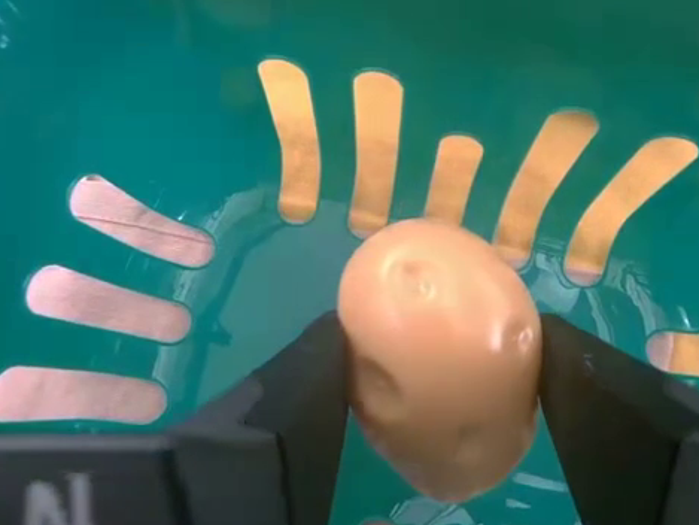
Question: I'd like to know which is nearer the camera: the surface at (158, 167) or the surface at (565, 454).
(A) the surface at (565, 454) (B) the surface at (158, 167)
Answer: A

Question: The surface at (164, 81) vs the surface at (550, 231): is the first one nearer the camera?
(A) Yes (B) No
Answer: A

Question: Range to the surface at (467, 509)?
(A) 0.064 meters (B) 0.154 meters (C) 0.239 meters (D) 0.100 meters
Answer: B

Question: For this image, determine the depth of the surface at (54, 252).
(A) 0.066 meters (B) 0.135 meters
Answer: B

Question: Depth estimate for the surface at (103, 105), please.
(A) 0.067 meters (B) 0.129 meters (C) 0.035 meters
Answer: B

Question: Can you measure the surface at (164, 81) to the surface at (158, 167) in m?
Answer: 0.029 meters

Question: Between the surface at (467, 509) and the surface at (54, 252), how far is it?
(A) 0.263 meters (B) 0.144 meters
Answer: B

